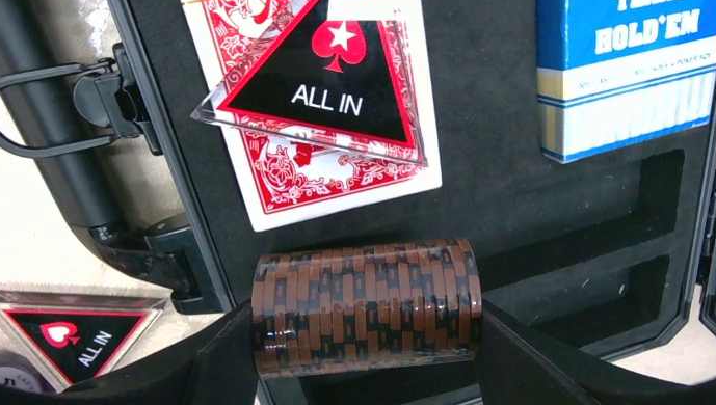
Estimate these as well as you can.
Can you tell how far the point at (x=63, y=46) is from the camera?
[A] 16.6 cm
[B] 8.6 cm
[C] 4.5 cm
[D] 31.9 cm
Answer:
A
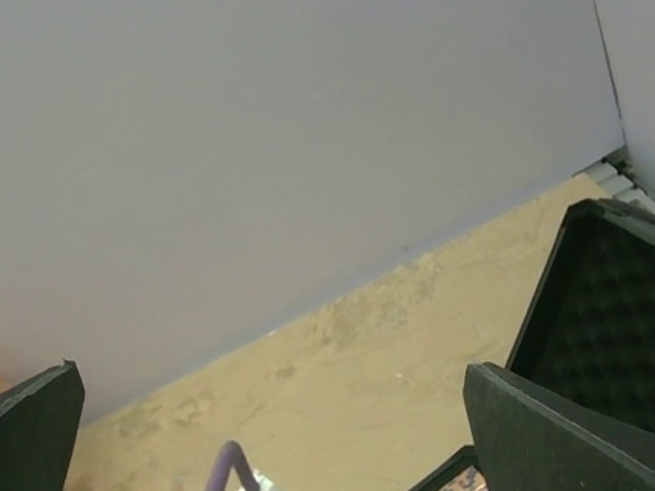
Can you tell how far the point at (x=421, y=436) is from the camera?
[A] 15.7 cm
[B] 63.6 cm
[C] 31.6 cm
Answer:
B
